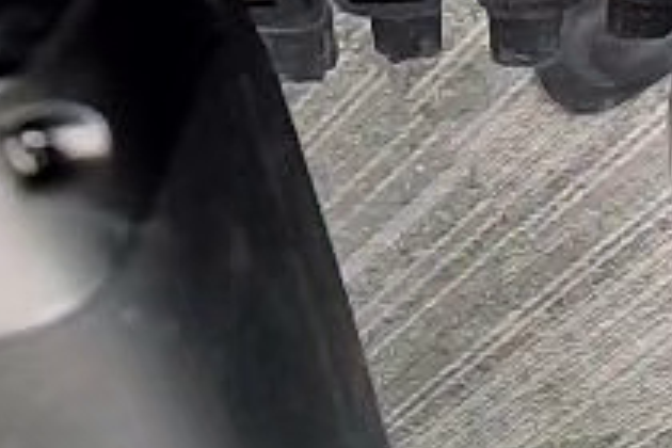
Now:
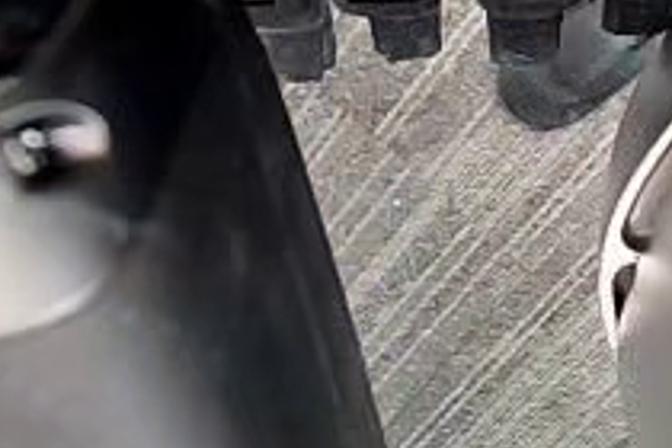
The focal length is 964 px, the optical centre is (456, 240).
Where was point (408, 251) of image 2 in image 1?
[424, 218]
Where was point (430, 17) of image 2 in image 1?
on the gripper
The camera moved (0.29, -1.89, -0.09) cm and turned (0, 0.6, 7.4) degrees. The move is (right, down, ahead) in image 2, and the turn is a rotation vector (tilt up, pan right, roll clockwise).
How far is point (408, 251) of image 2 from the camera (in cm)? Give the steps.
Same point in image 1: (424, 218)
Lens distortion: small
Without the rotation = (424, 218) rotated by (0, -0.6, -7.4) degrees = (411, 223)
Shift in y = 223 - 251 = -28 px
Pixels from centre = 223 - 240 = -17 px
Depth = (focal length * move down - pixels from centre * move ahead) / shift = (964 * (-1.89) - (-17) * (-0.09)) / (-28) = (-1821.96 - 1.53) / (-28) = -1823.49 / (-28) = 65.1 cm
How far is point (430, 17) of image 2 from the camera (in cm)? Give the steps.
Same point in image 1: it moves with the camera, so can't triangulate
Estimated depth ≈ 11.8 cm
